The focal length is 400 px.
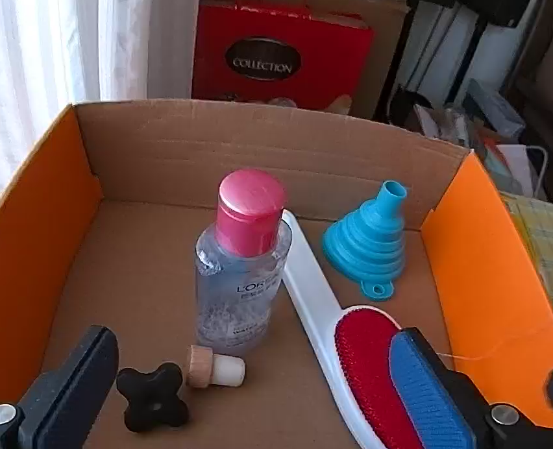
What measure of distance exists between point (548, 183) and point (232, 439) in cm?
90.9

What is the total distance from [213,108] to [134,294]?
0.139 meters

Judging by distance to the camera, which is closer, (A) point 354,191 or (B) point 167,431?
(B) point 167,431

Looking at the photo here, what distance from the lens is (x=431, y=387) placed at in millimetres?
82

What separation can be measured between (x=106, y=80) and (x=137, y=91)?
2.8 cm

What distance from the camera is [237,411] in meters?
0.214

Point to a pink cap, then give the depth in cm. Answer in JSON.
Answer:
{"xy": [250, 213], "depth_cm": 15.3}

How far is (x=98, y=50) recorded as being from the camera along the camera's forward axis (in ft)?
0.854

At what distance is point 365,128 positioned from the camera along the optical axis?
28.3 cm

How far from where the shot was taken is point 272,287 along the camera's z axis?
0.196 m

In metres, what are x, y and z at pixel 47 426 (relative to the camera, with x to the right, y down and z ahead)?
(-0.047, 0.042, 0.065)

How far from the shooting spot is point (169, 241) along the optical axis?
29.3 centimetres

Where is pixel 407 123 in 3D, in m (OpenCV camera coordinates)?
(0.283, -0.216, 0.814)

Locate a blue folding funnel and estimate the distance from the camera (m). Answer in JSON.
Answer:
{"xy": [369, 239], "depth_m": 0.280}

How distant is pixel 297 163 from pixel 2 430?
10.42 inches

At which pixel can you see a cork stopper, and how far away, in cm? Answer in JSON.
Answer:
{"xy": [217, 365], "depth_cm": 21.3}

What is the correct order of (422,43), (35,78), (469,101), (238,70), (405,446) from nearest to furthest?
1. (405,446)
2. (35,78)
3. (238,70)
4. (422,43)
5. (469,101)

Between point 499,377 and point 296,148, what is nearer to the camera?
point 499,377

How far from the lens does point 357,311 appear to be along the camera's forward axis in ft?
0.797

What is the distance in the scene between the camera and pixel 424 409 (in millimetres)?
84
